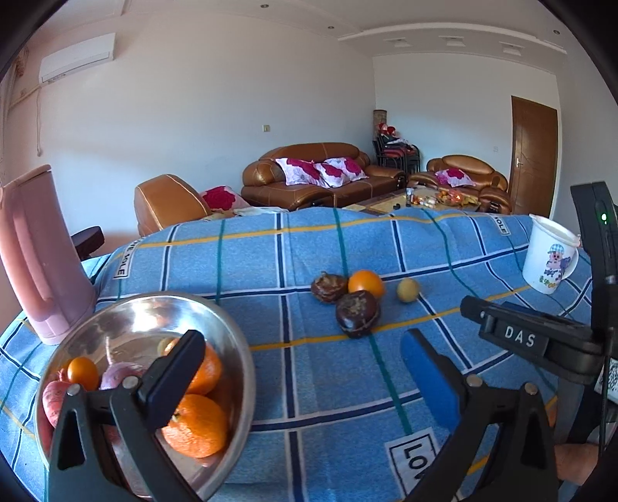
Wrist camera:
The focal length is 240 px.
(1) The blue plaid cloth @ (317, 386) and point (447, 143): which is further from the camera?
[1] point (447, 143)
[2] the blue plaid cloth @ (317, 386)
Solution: 1
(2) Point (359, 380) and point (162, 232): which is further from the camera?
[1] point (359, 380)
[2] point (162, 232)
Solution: 2
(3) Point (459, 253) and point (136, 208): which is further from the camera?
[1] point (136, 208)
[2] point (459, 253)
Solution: 1
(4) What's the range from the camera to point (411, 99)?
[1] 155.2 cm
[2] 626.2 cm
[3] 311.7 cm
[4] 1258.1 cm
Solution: 3
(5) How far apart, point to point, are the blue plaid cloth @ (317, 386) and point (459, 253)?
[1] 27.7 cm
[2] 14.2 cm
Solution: 1
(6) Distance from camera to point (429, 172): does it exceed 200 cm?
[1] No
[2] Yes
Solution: 2
